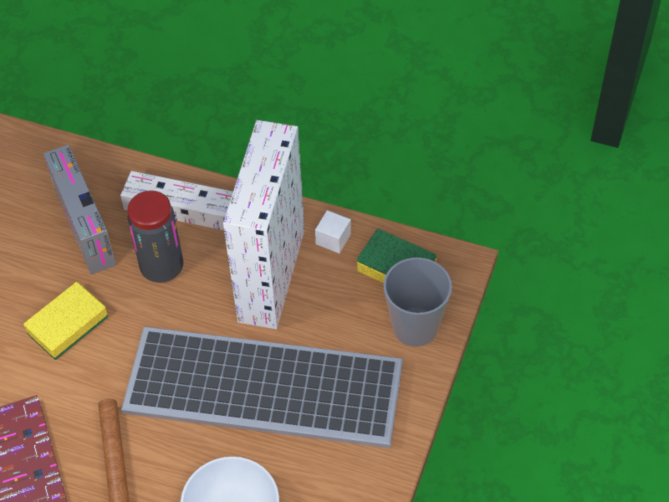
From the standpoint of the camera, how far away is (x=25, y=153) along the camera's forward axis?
2090 mm

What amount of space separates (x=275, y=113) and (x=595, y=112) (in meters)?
0.73

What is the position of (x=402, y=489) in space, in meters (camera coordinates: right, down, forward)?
(0.087, 0.304, 1.767)

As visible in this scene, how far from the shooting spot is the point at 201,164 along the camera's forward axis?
10.084 ft

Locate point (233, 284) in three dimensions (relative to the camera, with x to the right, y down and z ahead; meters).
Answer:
(-0.134, 0.045, 1.833)

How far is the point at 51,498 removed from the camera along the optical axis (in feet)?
5.75

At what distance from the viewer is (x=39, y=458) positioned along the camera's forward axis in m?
1.78

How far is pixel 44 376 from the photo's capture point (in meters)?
1.87

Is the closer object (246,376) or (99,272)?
(246,376)

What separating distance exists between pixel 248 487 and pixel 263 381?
0.15 meters

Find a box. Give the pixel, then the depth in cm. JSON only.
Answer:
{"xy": [265, 223], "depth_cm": 171.6}

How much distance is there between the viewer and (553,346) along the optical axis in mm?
2791

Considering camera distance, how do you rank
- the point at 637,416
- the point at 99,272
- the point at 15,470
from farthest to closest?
the point at 637,416
the point at 99,272
the point at 15,470

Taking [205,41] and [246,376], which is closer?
[246,376]

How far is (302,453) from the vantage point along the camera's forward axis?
5.898 feet

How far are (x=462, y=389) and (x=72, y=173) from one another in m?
1.07

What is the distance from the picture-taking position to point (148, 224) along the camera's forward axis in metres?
1.83

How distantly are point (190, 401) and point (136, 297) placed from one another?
19.6cm

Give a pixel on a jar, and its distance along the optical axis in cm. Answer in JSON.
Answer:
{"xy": [155, 236], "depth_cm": 185.4}
